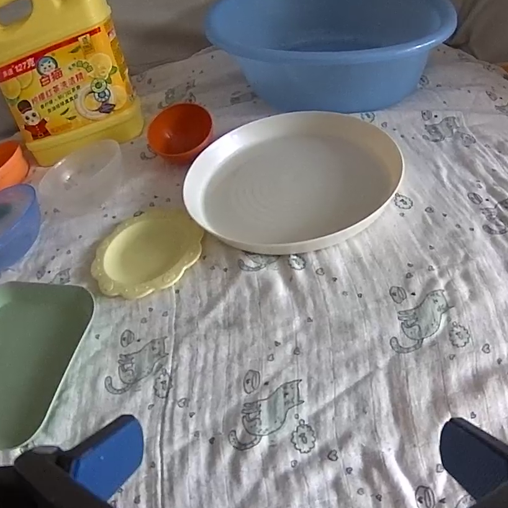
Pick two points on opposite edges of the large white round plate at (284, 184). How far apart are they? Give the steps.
Real size ≈ 19.0 cm
Opposite edges: (184, 194), (402, 171)
Size in pixels = √((402 - 184)² + (194 - 171)²) = 219 px
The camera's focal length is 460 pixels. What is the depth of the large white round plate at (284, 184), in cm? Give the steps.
Depth = focal length · real size / size in pixels = 460 · 19.0 / 219 = 39.9 cm
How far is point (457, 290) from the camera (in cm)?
29.9
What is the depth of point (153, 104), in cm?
51.6
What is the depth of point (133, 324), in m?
0.327
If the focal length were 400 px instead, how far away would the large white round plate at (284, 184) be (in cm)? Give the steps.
Depth = focal length · real size / size in pixels = 400 · 19.0 / 219 = 34.7 cm
